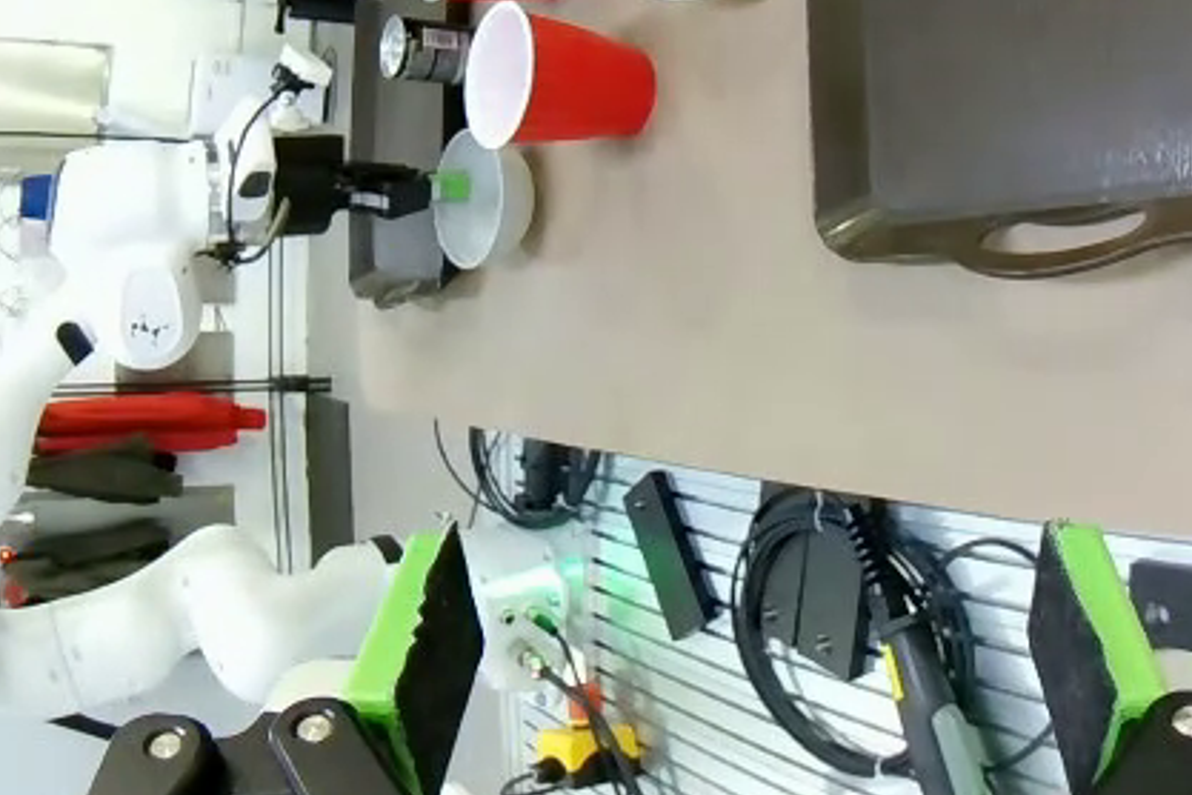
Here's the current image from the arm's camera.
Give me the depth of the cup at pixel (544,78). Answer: Roughly 25.2 in from the viewpoint.
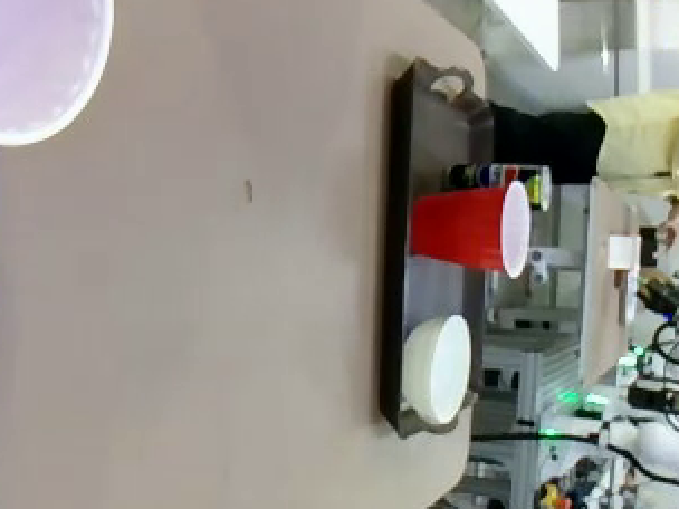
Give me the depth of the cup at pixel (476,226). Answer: Roughly 31.3 in from the viewpoint.
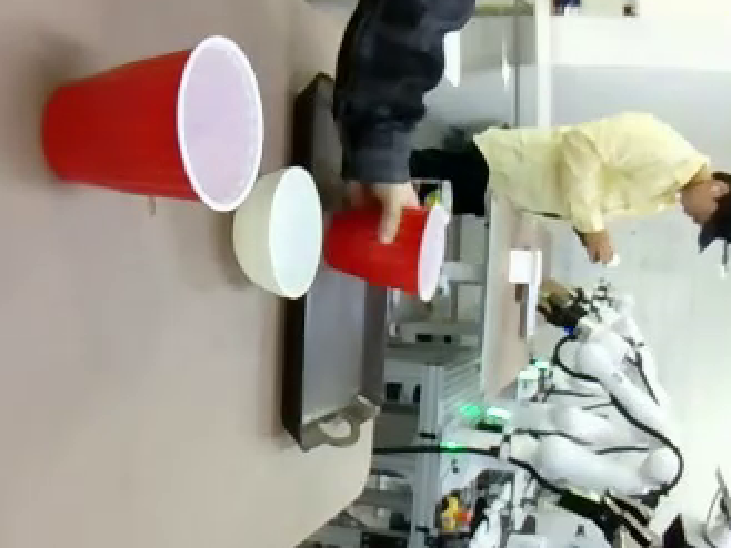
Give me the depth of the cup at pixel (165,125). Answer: Roughly 15.8 in from the viewpoint.
